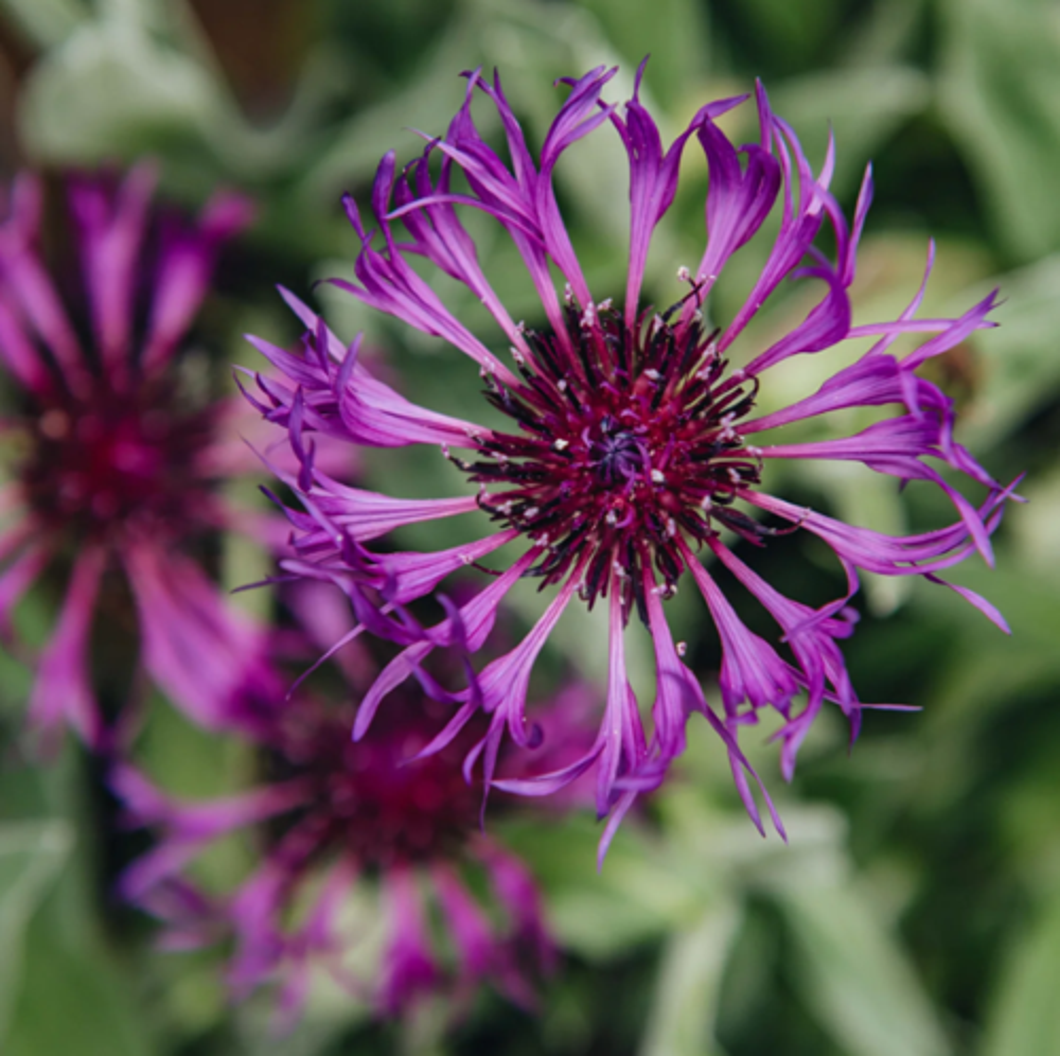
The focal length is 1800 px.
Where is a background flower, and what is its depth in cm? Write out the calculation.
Position in the image: (352, 853)
Endpoints: (115, 789), (539, 904)
Size in the image = √((539 − 115)² + (904 − 789)²) = 439 px
Physical size ≈ 4.1 cm
Distance from the camera = focal length × physical size ÷ size in the image = 1800 × 4.1 ÷ 439 = 16.8 cm
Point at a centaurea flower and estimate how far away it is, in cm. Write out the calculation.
Position in the image: (626, 425)
Endpoints: (391, 157), (855, 730)
Size in the image = √((855 − 391)² + (730 − 157)²) = 737 px
Physical size ≈ 5.0 cm
Distance from the camera = focal length × physical size ÷ size in the image = 1800 × 5.0 ÷ 737 = 12.2 cm
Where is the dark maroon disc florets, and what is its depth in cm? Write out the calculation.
Position in the image: (617, 448)
Endpoints: (531, 573), (702, 327)
Size in the image = √((702 − 531)² + (573 − 327)²) = 300 px
Physical size ≈ 2.1 cm
Distance from the camera = focal length × physical size ÷ size in the image = 1800 × 2.1 ÷ 300 = 12.6 cm
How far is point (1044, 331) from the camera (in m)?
0.14
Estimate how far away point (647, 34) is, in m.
0.15
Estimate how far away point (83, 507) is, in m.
0.17
